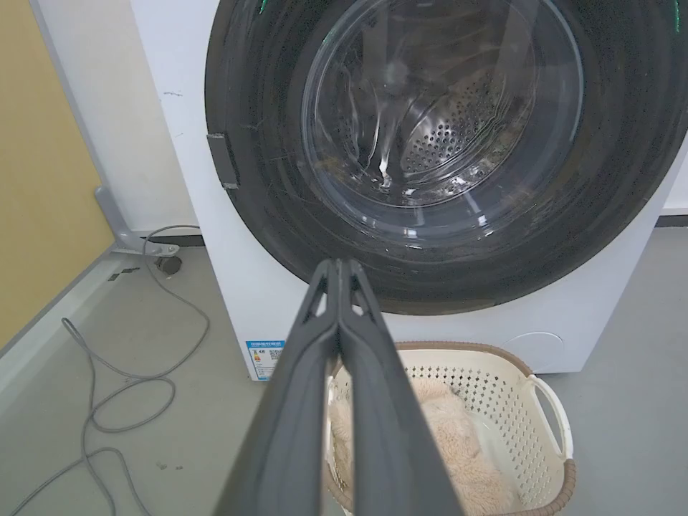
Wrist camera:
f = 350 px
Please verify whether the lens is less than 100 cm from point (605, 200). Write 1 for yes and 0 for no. 1
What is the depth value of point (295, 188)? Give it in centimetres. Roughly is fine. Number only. 42
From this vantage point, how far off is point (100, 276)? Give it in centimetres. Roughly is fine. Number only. 101
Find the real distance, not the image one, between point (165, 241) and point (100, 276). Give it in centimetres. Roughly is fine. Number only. 21
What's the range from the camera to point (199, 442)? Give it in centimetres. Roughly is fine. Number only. 61
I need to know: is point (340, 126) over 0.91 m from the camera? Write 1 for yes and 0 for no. 0
